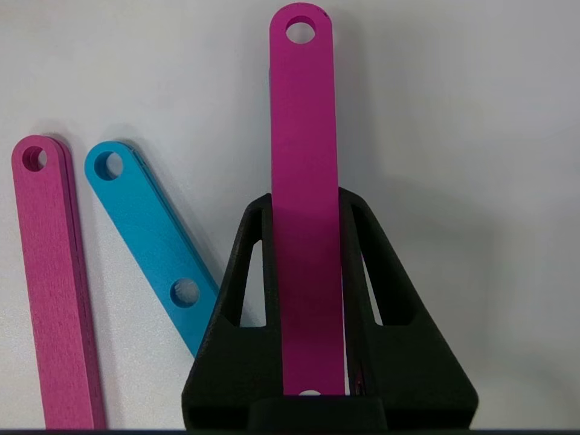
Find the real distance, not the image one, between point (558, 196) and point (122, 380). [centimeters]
about 16.3cm
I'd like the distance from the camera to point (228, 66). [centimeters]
about 13.9cm
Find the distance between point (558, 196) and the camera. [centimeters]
about 13.4cm
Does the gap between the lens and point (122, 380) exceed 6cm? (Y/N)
Y
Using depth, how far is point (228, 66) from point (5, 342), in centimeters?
about 13.0cm
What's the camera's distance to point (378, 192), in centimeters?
about 13.6cm
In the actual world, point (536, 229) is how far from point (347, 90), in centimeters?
about 7.9cm
